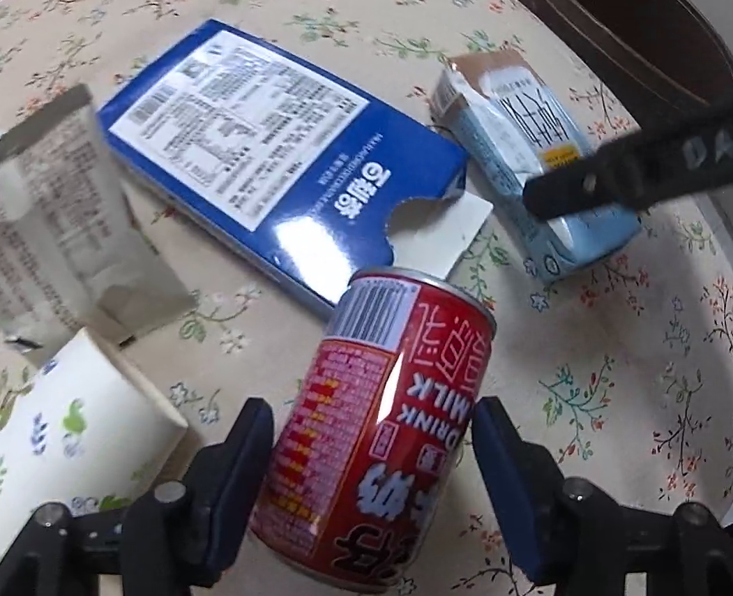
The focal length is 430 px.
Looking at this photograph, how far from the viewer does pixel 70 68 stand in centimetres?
19.1

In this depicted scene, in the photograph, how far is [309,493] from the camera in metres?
0.094

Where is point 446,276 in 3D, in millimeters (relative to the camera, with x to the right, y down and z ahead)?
(35, -9, 185)

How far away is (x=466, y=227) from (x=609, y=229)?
0.067 m

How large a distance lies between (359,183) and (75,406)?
12.9 centimetres

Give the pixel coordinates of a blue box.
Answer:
[285,154]

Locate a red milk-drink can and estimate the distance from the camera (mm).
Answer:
(372, 426), 97 mm

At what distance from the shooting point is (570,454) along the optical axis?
0.561 ft

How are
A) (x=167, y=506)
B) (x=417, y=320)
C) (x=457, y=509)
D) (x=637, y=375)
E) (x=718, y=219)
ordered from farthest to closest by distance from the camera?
(x=718, y=219) > (x=637, y=375) > (x=457, y=509) > (x=417, y=320) > (x=167, y=506)

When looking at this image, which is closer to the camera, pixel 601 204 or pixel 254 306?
pixel 601 204

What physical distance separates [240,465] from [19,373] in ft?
0.478

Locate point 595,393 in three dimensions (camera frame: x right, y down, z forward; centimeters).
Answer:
(11.0, 4.5, 18.1)

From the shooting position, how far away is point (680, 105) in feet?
0.736

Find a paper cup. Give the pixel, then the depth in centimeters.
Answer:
(62, 447), 9.8 centimeters

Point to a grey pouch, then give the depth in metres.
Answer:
(62,224), 0.112 metres

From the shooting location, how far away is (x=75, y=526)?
0.215 ft

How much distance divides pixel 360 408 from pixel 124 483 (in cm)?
8.1

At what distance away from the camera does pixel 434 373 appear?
102 mm

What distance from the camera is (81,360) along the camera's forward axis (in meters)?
0.110

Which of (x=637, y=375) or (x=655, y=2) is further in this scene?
(x=655, y=2)

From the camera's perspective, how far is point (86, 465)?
10.0 cm
